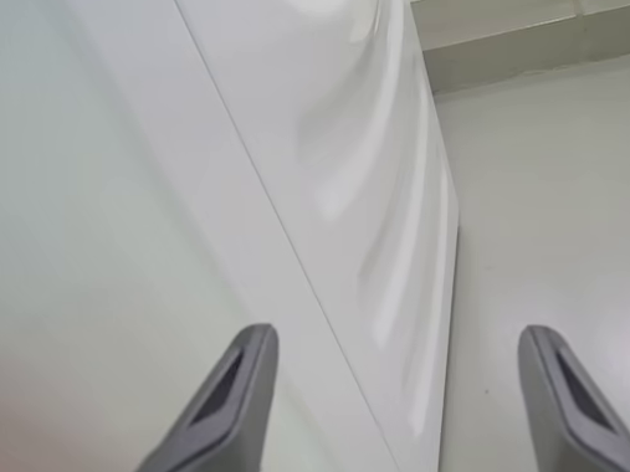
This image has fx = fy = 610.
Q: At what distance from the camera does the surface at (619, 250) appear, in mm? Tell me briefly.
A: 611 millimeters.
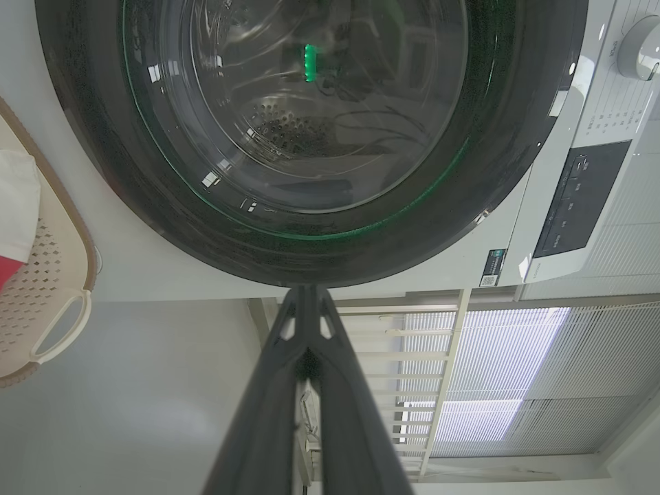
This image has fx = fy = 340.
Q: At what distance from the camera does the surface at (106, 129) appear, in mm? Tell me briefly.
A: 359 millimeters.
